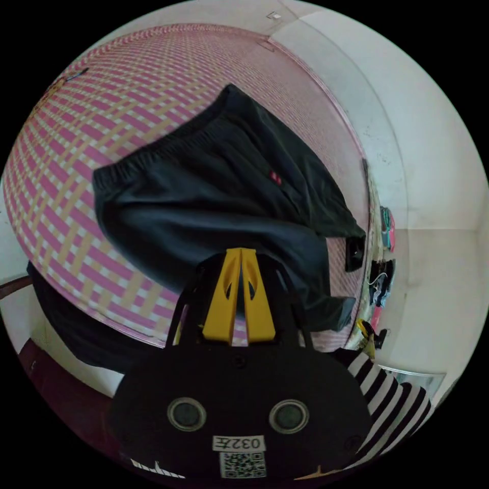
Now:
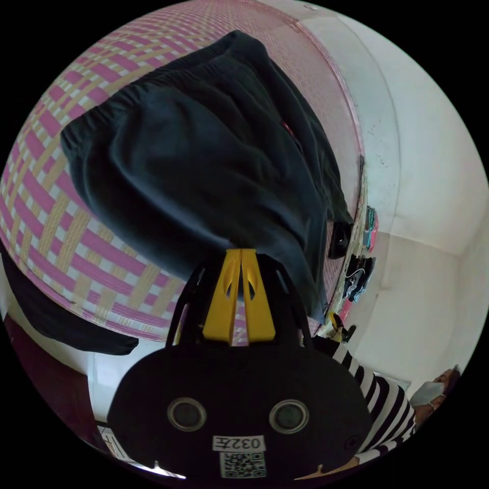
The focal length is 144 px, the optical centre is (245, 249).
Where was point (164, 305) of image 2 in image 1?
hidden
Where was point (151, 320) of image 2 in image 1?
hidden
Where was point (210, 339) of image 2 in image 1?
on the gripper
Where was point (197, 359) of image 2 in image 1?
on the gripper
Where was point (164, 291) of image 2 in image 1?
hidden
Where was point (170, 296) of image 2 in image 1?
hidden
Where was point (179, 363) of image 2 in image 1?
on the gripper
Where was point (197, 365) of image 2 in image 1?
on the gripper
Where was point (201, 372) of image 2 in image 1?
on the gripper
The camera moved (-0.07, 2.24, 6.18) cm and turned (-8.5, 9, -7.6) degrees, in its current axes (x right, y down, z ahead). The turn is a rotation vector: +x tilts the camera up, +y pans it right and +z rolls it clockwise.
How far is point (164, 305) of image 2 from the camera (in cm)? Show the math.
Same point in image 1: hidden, so can't triangulate
Estimated depth ≈ 11.2 cm
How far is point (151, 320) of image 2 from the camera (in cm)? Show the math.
Same point in image 1: hidden, so can't triangulate
Estimated depth ≈ 10.6 cm
